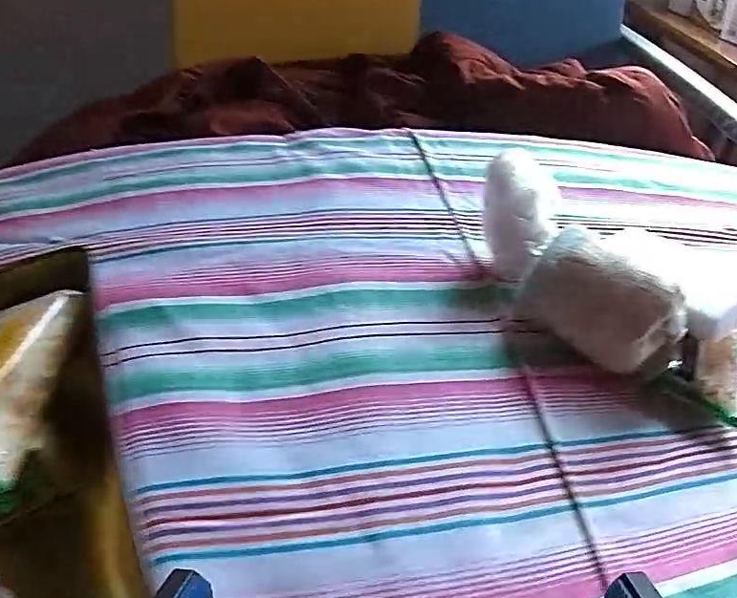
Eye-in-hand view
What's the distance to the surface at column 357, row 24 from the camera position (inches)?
It's about 34.0 inches away.

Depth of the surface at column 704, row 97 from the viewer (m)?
Estimated at 0.748 metres.

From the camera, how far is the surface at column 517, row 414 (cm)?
Maybe 24.8 centimetres.

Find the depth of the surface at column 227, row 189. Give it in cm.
Around 37.6 centimetres.

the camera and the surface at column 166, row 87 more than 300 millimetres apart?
yes

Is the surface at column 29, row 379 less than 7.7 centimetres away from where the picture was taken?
no

